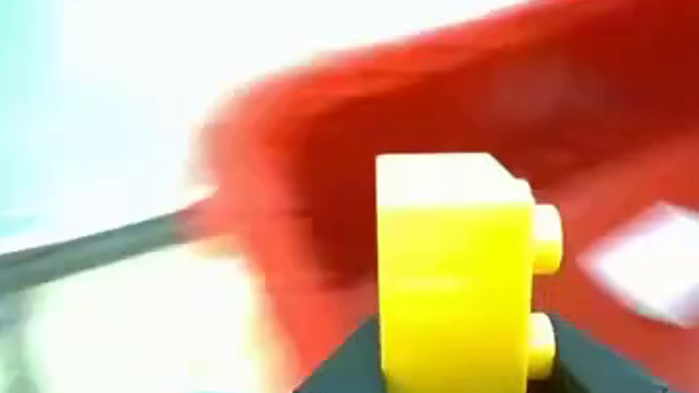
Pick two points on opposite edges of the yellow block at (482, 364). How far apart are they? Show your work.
Actual size: about 2.2 cm
Edges: (381, 367), (548, 363)
Size in pixels = sqrt((548 - 381)^2 + (367 - 363)^2) = 167 px
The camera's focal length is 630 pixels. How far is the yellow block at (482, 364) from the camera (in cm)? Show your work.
Depth = focal length * actual size / size in pixels = 630 * 2.2 / 167 = 8.3 cm
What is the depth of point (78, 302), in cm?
41.5
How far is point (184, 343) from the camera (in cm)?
40.5
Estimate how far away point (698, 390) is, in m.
0.403
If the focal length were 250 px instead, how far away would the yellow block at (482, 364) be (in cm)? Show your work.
Depth = focal length * actual size / size in pixels = 250 * 2.2 / 167 = 3.3 cm
